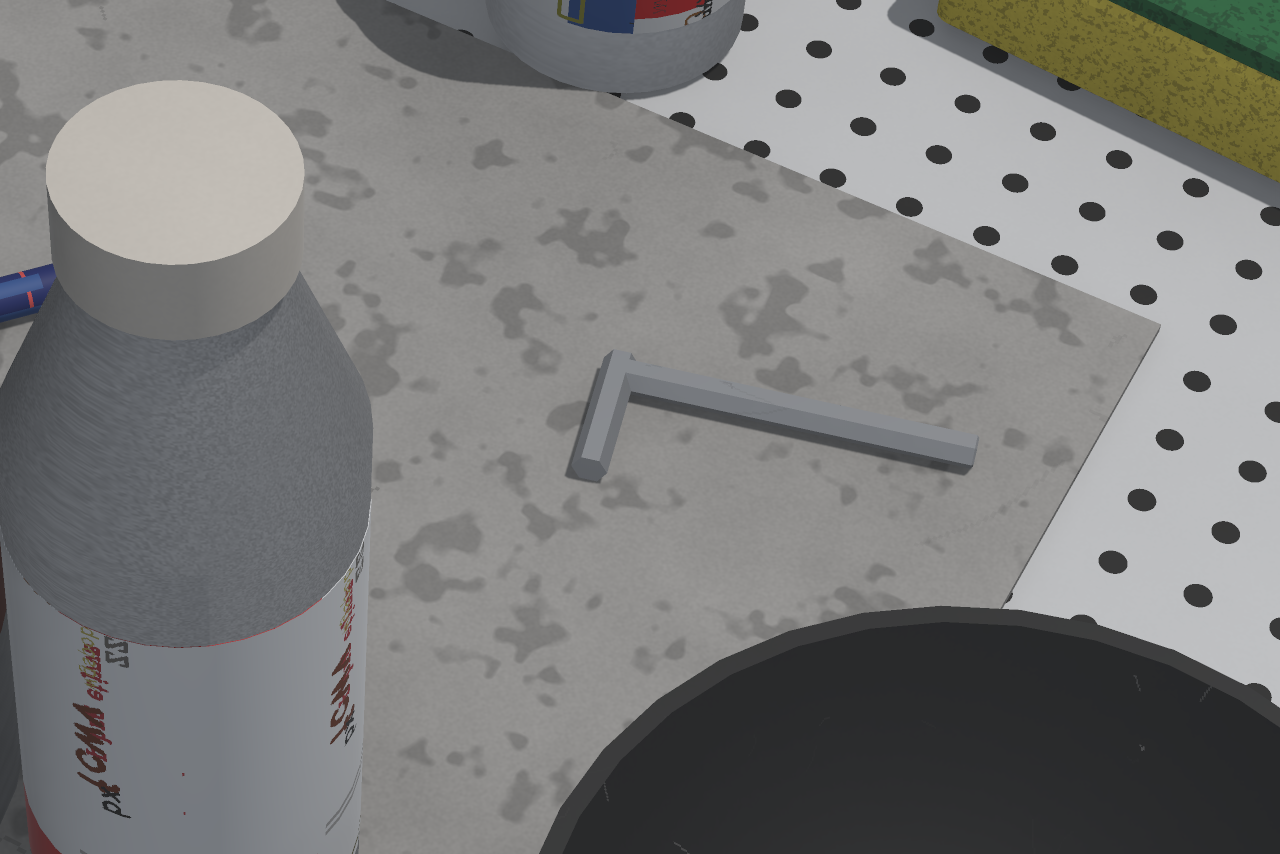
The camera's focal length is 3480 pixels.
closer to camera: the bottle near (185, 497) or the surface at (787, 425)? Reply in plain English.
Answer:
The bottle near (185, 497) is closer.
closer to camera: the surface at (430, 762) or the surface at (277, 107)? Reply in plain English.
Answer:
The surface at (430, 762) is closer.
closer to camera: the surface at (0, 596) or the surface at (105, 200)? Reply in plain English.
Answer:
The surface at (105, 200) is closer.
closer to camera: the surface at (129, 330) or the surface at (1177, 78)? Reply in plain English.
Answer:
The surface at (129, 330) is closer.
